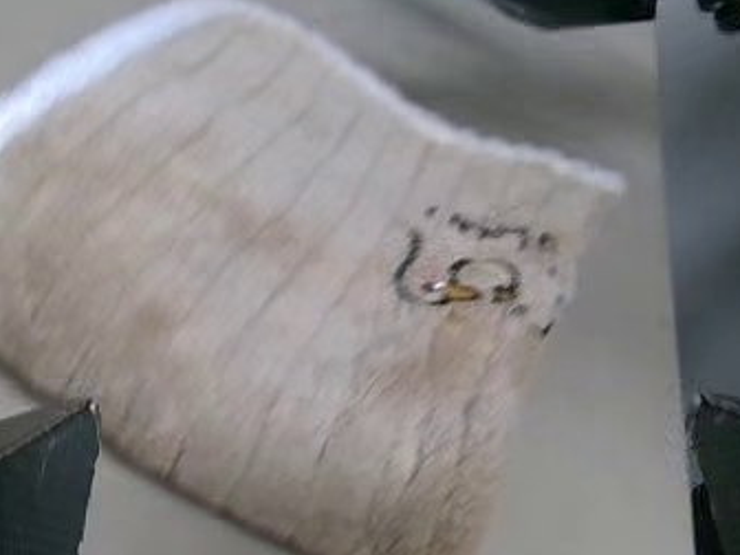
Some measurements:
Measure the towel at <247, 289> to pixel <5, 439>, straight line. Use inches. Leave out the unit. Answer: 3.8
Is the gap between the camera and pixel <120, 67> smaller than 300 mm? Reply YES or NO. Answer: YES
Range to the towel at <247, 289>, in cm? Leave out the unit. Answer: 17.5
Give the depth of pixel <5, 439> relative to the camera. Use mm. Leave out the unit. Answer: 80
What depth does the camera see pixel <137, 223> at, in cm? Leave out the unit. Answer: 17.6
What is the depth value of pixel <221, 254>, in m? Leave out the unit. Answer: 0.178
